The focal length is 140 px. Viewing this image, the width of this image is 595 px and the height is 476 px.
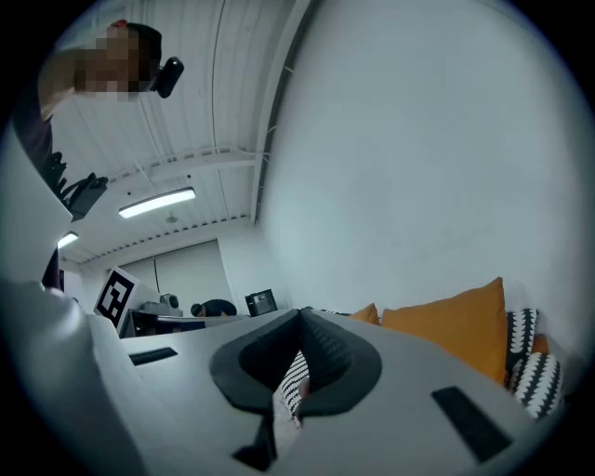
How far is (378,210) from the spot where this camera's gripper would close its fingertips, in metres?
0.697

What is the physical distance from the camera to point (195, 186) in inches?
77.35

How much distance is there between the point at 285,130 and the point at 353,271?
59.63 inches

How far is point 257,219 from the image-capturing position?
356.7cm

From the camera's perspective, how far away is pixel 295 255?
5.916ft

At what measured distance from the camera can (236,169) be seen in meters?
2.060

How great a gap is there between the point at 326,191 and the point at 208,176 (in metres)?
2.045

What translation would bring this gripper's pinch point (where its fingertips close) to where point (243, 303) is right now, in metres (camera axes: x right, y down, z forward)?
(-1.311, 1.339, 2.784)

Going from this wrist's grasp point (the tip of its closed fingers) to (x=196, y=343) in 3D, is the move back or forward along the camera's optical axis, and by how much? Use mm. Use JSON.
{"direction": "back", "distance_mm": 53}

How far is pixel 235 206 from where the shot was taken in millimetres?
3038

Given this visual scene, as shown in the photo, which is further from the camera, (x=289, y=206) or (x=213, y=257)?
(x=213, y=257)

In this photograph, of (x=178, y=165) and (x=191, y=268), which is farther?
(x=191, y=268)

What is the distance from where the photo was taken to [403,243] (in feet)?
1.854

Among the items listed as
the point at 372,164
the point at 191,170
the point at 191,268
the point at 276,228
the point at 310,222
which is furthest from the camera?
the point at 191,268

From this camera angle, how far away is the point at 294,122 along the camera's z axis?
1094 mm

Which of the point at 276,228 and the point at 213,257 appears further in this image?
the point at 213,257

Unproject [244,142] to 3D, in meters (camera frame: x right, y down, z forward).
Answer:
(-0.794, -1.386, 1.658)

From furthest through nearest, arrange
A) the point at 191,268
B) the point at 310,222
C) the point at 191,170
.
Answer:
the point at 191,268, the point at 191,170, the point at 310,222

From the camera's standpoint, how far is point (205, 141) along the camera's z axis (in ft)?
4.527

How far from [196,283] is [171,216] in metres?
1.806

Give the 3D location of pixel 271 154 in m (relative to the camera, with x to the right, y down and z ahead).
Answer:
(-0.411, -1.200, 1.746)

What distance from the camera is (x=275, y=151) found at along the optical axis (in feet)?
5.264

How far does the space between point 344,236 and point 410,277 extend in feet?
1.554

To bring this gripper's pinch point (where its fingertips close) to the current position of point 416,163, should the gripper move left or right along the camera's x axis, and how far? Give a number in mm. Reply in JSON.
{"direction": "right", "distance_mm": 461}

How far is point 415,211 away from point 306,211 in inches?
36.78

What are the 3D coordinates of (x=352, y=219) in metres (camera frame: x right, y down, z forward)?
(0.308, -0.132, 0.818)

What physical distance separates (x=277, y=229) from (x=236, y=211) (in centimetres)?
167.4
